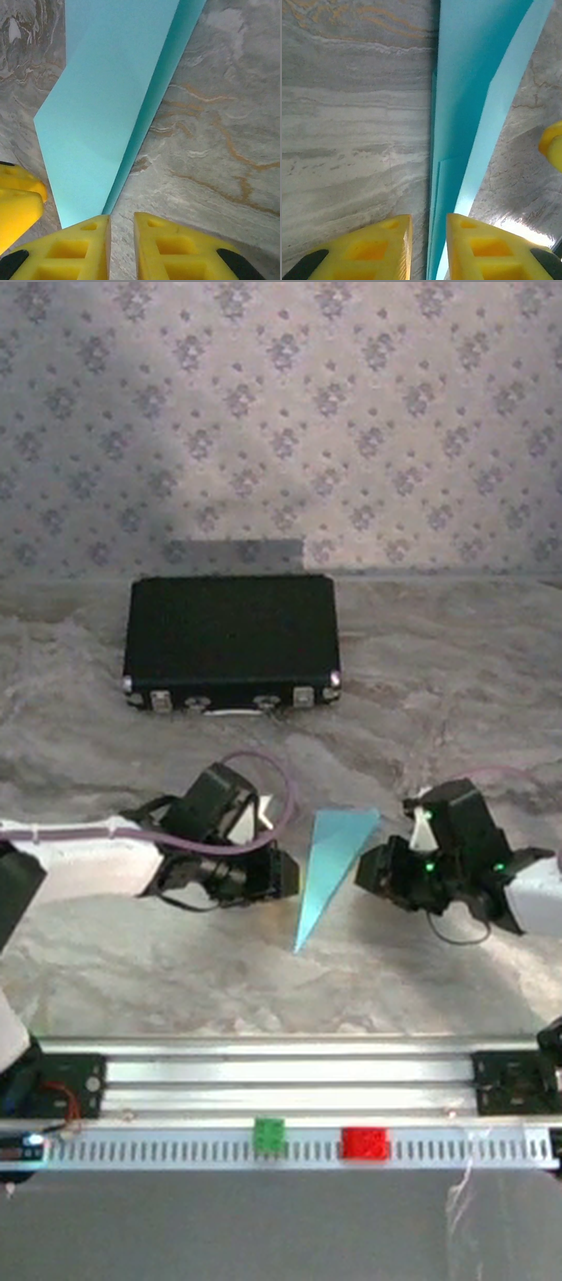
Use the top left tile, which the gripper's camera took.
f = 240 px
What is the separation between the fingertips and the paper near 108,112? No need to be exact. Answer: roughly 2 in
